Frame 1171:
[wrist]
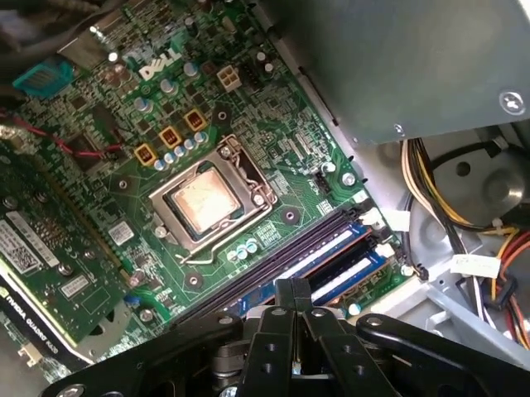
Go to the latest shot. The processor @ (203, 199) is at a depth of 20.0 centimeters.
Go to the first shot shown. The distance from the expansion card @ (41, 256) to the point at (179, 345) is 9.8 centimeters.
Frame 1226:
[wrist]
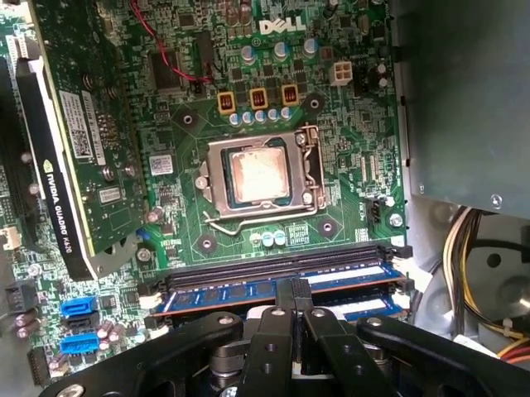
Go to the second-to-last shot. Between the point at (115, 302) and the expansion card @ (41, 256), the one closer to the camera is the expansion card @ (41, 256).
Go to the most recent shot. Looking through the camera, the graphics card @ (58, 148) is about 12.2 centimeters away.
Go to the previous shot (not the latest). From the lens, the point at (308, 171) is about 20.5 centimeters away.
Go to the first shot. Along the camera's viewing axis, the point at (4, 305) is 14.0 centimeters out.
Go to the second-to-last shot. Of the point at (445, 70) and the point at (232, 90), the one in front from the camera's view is the point at (445, 70).
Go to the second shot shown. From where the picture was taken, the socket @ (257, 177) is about 19.3 centimeters away.
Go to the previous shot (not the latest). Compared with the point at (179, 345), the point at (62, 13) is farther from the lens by 3.3 centimeters.
